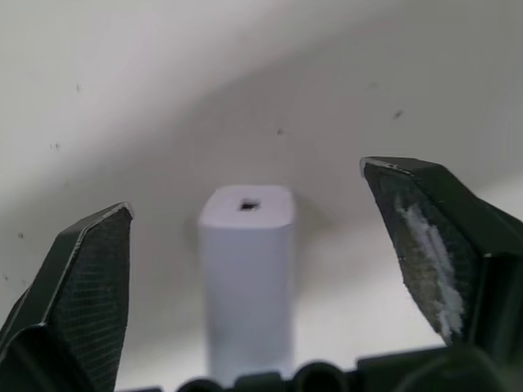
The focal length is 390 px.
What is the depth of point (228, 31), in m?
0.108
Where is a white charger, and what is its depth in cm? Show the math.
Location: (247, 275)
Edge pixels: (204, 285), (294, 285)
Size in the image = 294 - 204 = 90 px
True size ≈ 2.2 cm
Depth = focal length · true size / size in the image = 390 · 2.2 / 90 = 9.5 cm
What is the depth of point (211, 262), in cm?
9.2
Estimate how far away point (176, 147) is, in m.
0.119
